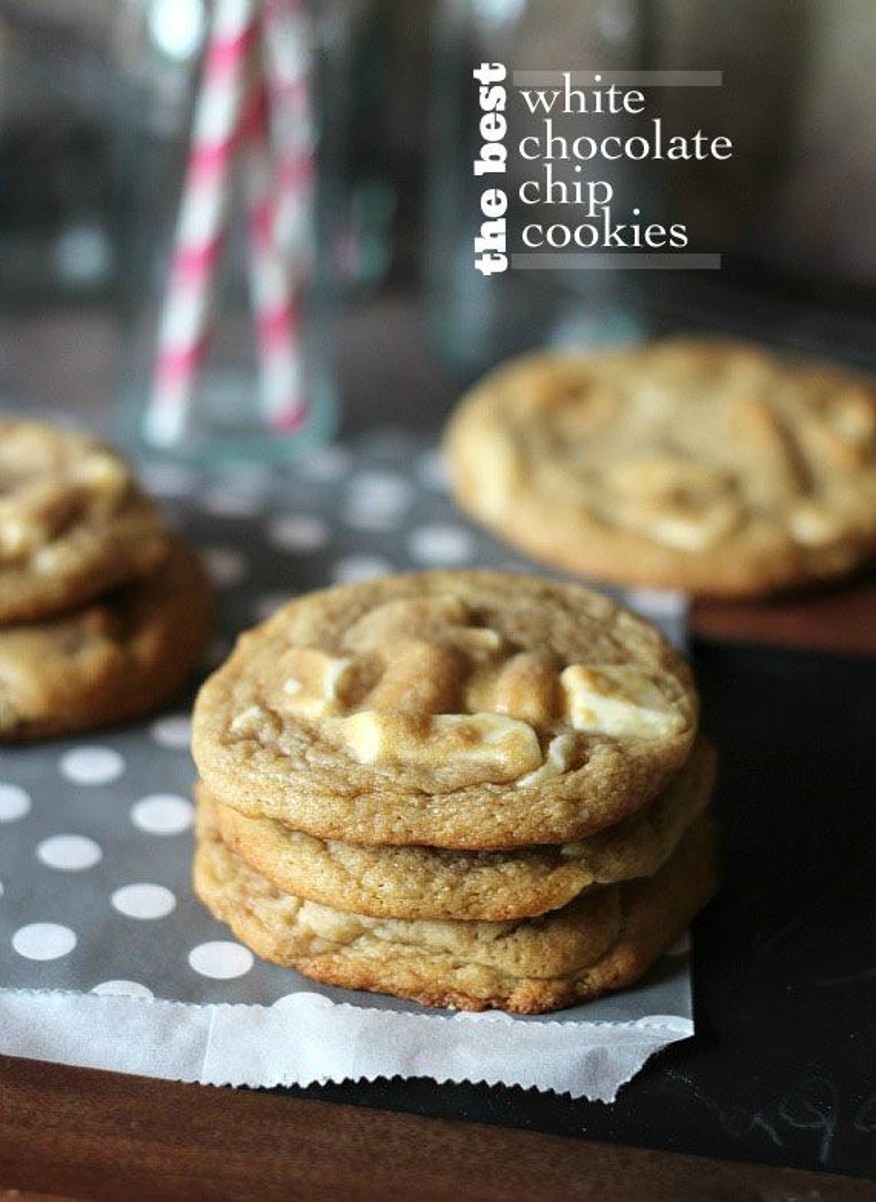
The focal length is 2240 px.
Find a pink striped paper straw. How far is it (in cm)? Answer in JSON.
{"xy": [274, 295], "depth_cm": 56.3}
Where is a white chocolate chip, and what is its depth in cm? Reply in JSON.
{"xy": [443, 741], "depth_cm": 37.9}
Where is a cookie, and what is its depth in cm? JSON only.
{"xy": [466, 949], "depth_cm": 37.6}
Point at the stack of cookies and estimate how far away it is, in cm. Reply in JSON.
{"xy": [457, 792], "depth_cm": 36.9}
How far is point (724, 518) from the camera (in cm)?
51.2
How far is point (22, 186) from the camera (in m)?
0.648
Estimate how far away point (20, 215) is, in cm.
65.1
